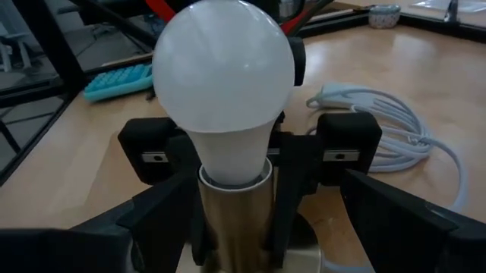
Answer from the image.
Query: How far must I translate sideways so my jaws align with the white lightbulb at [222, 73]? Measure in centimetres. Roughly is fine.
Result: Left 2 cm
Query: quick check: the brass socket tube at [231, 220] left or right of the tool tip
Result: Left
